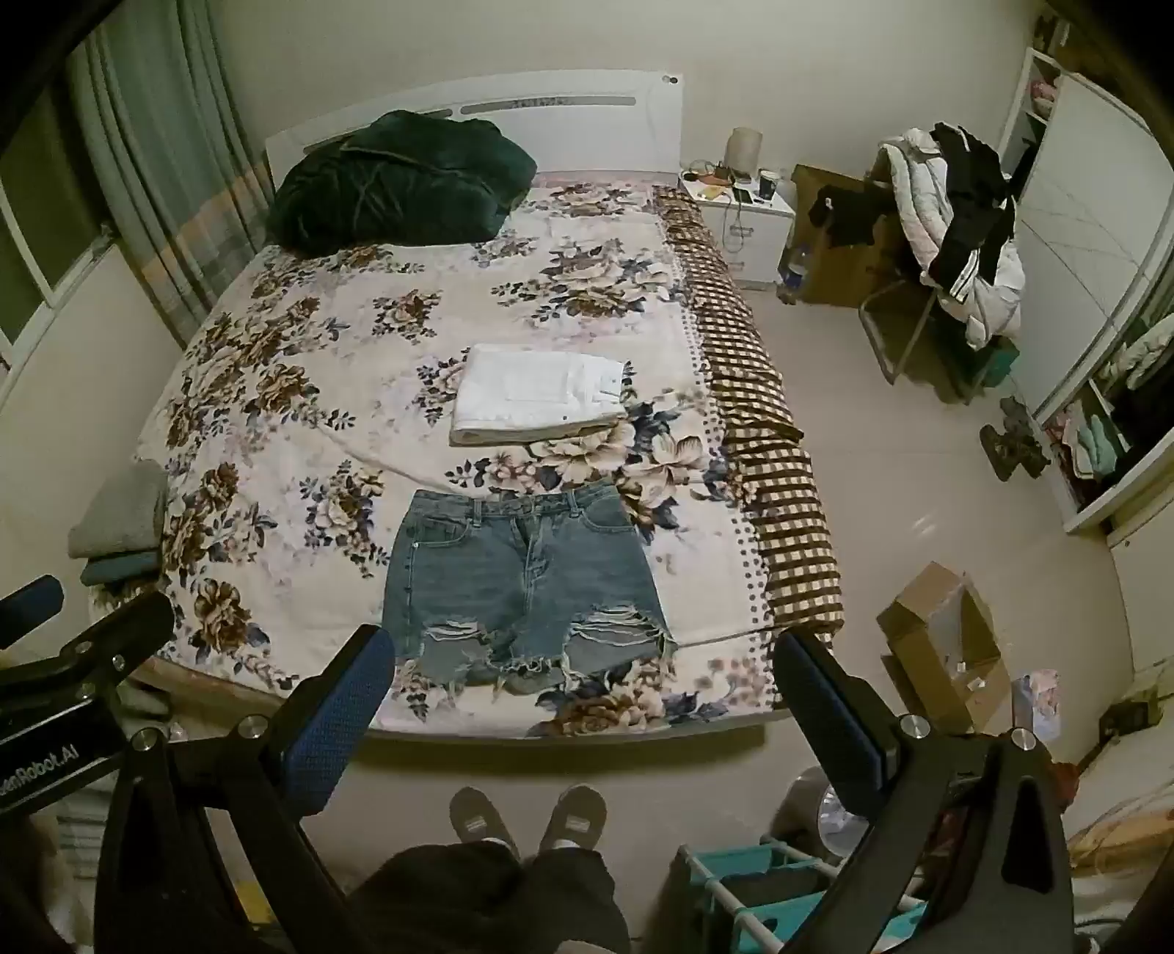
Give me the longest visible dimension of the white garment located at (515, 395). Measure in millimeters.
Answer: 322mm
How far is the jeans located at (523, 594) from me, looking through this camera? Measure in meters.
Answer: 0.702m
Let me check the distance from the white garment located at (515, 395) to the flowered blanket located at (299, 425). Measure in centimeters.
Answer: 50.8cm
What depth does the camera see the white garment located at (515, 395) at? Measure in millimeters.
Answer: 859mm
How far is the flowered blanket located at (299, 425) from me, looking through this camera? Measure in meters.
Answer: 0.872m
